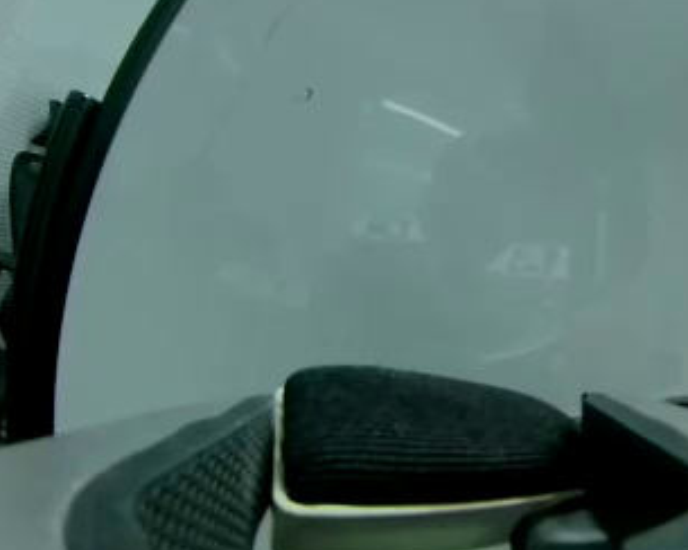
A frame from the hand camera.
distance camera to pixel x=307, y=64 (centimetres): 17
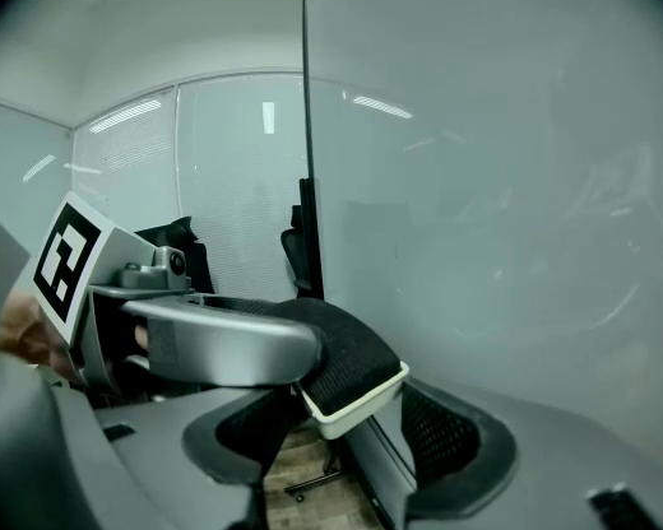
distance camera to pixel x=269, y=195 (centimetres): 115
